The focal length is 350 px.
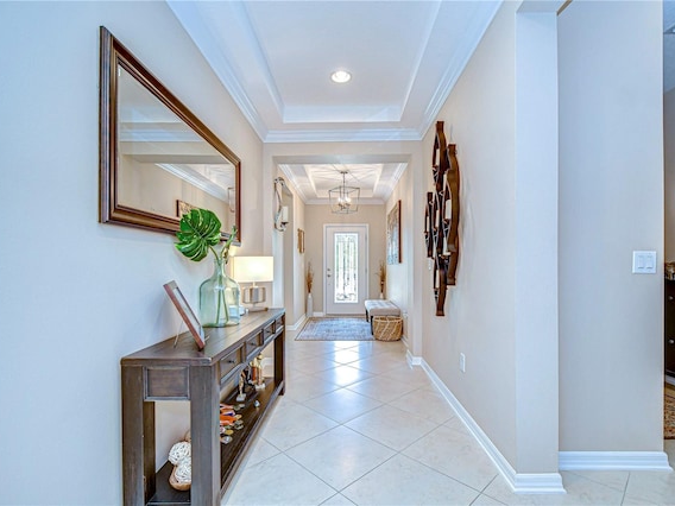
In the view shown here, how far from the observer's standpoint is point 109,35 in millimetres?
1317

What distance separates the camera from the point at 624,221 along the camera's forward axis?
185 centimetres

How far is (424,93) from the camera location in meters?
2.92

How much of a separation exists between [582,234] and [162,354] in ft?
7.05

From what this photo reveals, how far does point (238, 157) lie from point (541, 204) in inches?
88.7

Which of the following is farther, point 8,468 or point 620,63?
point 620,63

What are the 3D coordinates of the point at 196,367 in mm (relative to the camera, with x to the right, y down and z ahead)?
(-561, 458, 1403)

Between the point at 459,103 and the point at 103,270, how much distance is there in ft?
7.91

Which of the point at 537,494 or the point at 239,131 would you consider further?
the point at 239,131

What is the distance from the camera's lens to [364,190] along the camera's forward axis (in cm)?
700

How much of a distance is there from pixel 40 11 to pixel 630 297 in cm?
278

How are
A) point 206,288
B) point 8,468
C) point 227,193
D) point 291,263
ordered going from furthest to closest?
point 291,263, point 227,193, point 206,288, point 8,468

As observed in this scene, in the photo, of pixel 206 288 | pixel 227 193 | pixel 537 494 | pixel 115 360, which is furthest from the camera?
pixel 227 193

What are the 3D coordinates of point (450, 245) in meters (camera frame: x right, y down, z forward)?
(0.81, -0.06, 2.45)

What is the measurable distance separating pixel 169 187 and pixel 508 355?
1932 millimetres

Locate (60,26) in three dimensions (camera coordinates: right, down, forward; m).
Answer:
(-0.88, -0.72, 1.12)

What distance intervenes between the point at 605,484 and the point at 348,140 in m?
3.35

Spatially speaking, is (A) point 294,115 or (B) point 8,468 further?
(A) point 294,115

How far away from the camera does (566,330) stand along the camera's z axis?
1.85 m

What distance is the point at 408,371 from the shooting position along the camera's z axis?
144 inches

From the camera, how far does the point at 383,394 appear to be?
299cm

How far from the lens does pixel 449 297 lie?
2744mm

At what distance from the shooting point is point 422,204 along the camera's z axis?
3.76 meters
